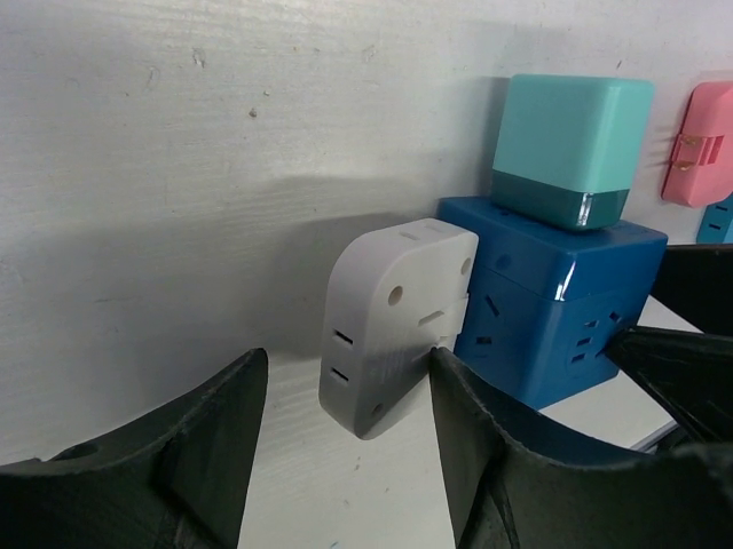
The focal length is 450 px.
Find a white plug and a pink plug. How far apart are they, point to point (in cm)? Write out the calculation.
White plug: at (395, 326), depth ≈ 12.6 cm
Pink plug: at (701, 143), depth ≈ 22.7 cm
Gap in the image plane ≈ 18.3 cm
Depth gap = 22.7 − 12.6 = 10.1 cm
Straight-line distance = √(gap in the image plane² + depth gap²) = √(18.3² + 10.1²) = 20.9 cm
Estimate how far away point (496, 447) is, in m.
0.074
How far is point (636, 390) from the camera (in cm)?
35.2
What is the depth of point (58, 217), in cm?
10.7
